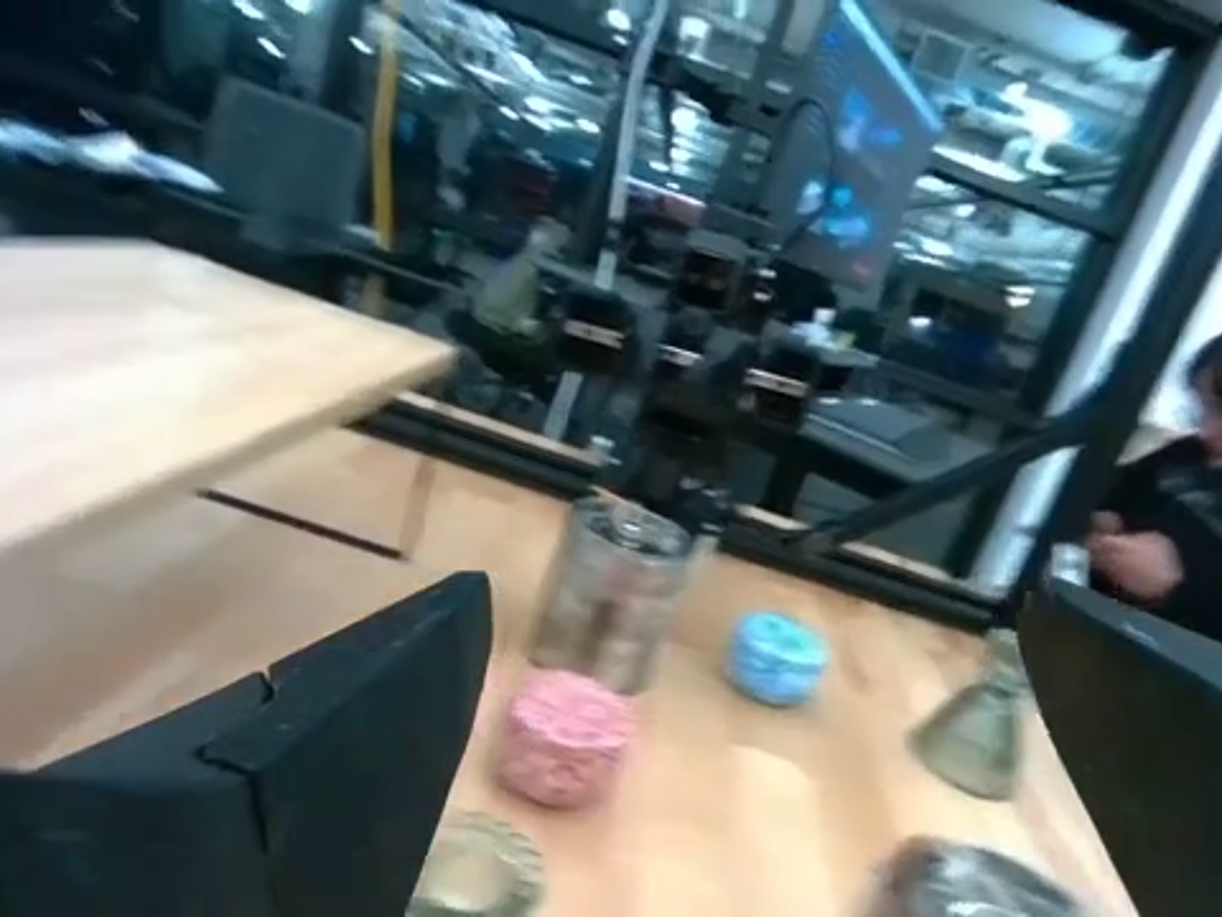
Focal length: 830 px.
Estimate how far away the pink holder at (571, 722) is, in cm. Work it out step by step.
Real size ≈ 6.2 cm
Opposite edges: (539, 803), (587, 677)
Size in pixels = √((587 - 539)² + (803 - 677)²) = 135 px
Depth = focal length · real size / size in pixels = 830 · 6.2 / 135 = 38.1 cm
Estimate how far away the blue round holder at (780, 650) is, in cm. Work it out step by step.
Real size ≈ 5.9 cm
Opposite edges: (730, 642), (818, 677)
Size in pixels = √((818 - 730)² + (677 - 642)²) = 95 px
Depth = focal length · real size / size in pixels = 830 · 5.9 / 95 = 51.5 cm
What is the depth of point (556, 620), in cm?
47.0
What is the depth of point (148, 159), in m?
2.270
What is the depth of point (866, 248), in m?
1.623
